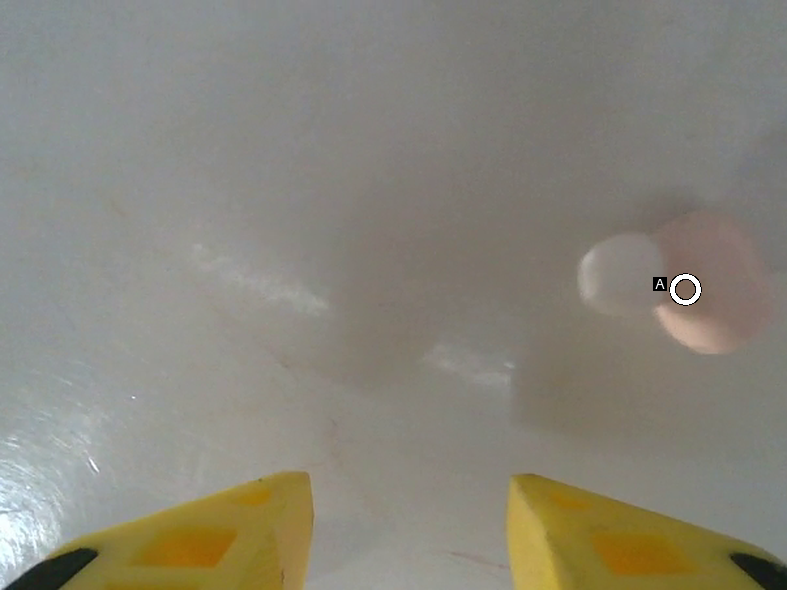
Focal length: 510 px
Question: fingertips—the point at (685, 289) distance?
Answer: About 6.0 cm.

